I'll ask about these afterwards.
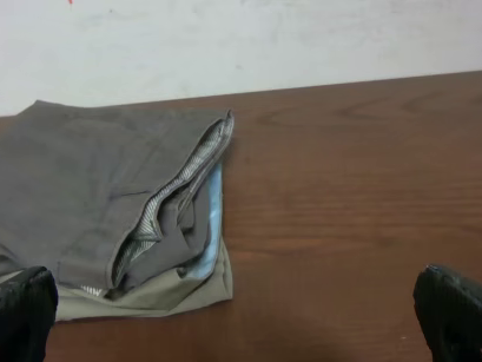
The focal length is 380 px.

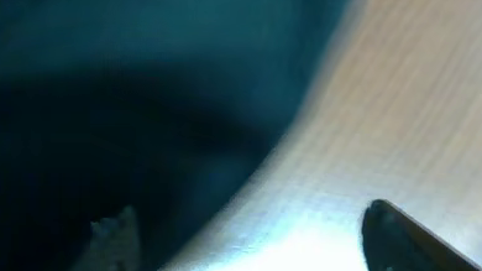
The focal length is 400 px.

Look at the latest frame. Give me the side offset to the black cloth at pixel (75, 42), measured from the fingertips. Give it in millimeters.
left 56

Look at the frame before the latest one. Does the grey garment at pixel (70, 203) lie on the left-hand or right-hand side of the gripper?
left

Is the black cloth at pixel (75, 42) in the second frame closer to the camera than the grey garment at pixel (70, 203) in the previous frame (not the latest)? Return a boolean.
True

